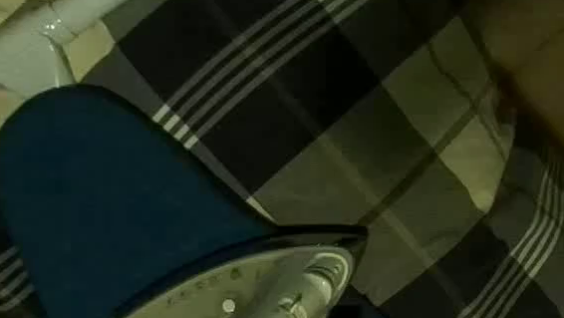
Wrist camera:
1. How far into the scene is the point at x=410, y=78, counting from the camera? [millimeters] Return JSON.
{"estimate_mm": 644}
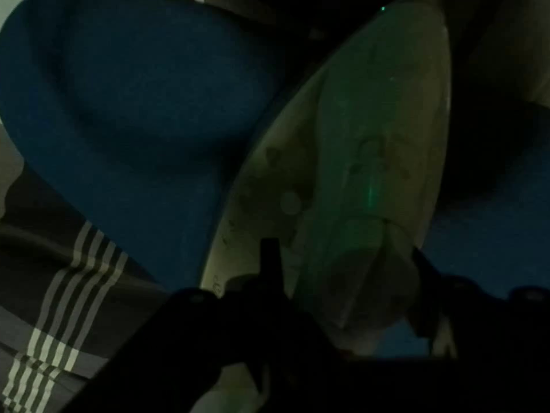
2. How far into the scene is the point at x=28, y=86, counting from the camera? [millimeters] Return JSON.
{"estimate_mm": 240}
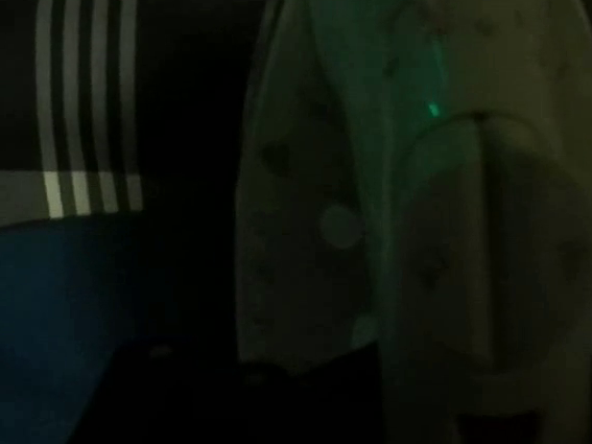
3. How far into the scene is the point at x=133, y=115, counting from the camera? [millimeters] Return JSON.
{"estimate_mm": 281}
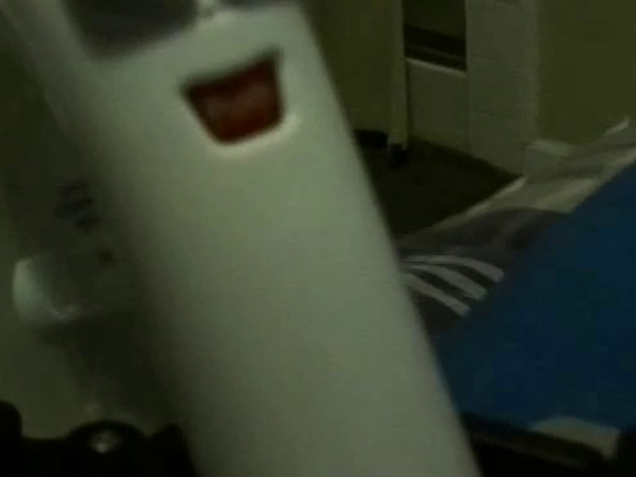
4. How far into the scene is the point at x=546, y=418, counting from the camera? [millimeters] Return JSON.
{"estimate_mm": 268}
